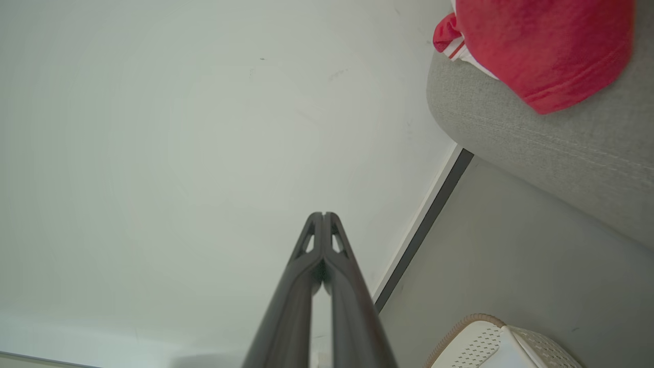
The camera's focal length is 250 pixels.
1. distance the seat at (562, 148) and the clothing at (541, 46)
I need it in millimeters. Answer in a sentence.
I'd say 80 mm.
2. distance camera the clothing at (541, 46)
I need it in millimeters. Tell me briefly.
Looks like 140 mm.
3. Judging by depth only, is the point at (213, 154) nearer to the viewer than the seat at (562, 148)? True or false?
false
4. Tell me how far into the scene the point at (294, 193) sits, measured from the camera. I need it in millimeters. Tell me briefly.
Maybe 694 mm.
